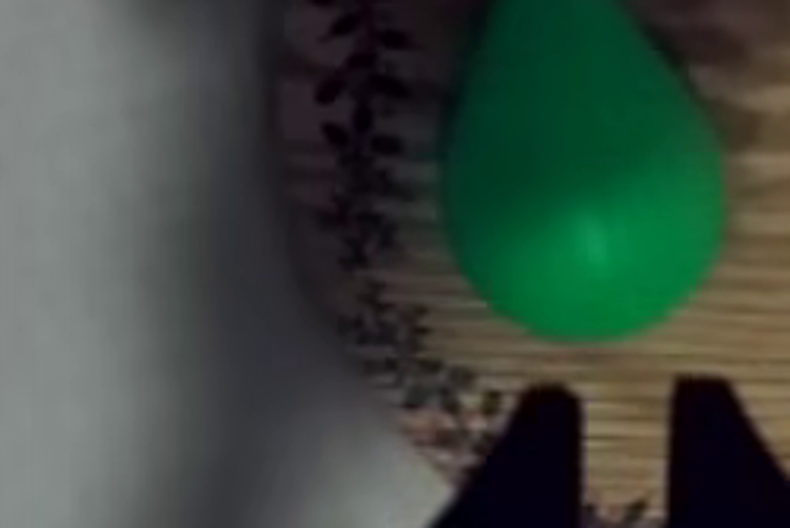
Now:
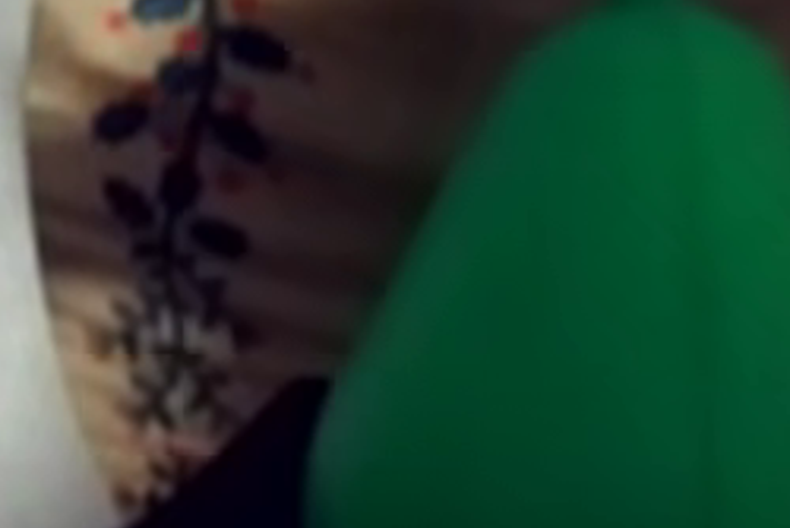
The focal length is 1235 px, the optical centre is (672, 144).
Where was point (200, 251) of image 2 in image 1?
[375, 153]
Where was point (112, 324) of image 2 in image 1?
[331, 209]
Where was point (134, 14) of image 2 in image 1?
[331, 34]
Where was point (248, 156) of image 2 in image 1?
[396, 96]
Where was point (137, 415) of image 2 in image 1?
[348, 263]
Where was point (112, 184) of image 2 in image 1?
[327, 127]
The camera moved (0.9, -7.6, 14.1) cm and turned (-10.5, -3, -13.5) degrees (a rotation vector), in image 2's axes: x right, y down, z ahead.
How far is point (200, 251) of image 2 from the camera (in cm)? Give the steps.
Match in image 1: (375, 153)
Lens distortion: too large to triangulate
Depth ≈ 13.8 cm
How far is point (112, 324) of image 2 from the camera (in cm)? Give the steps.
Match in image 1: (331, 209)
Lens distortion: too large to triangulate
Depth ≈ 14.1 cm
